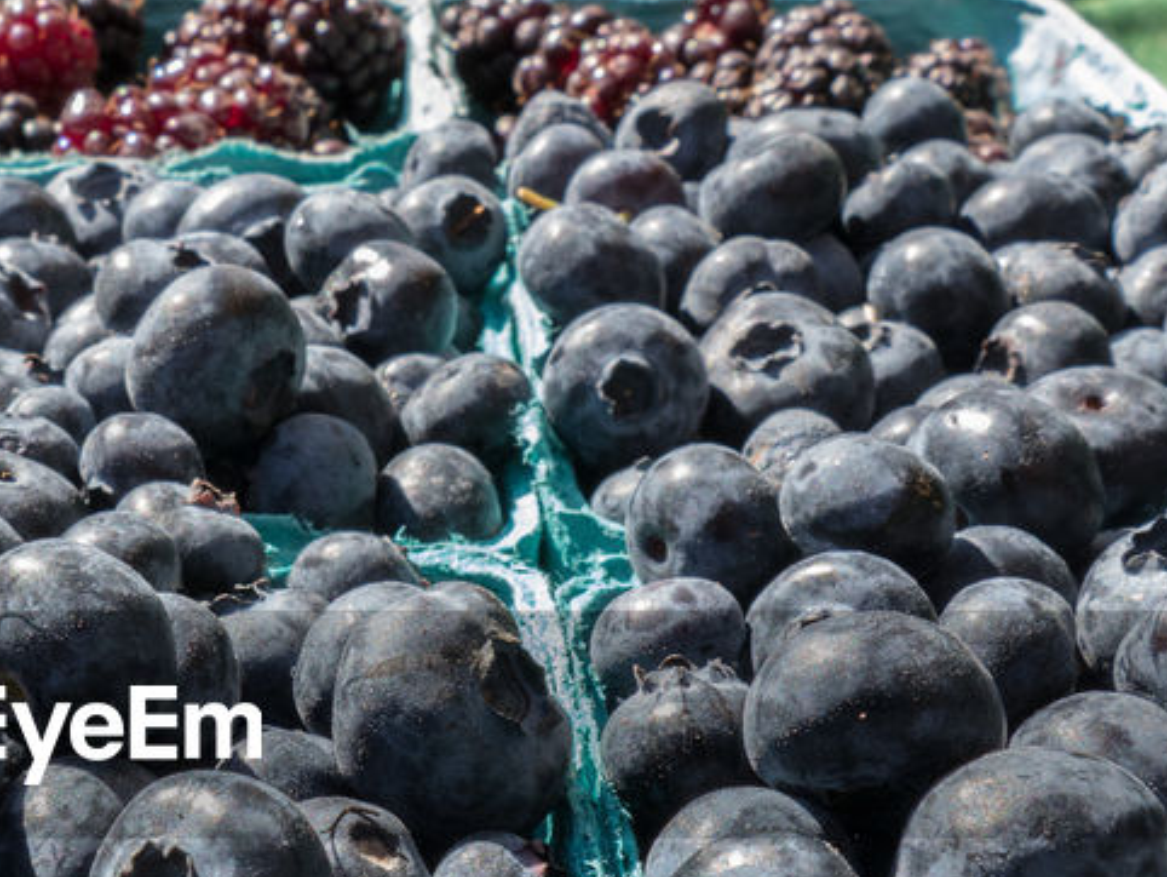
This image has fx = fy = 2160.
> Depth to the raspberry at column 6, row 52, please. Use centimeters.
Looks like 28.2 centimeters.
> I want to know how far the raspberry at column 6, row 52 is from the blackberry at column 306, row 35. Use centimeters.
About 4.0 centimeters apart.
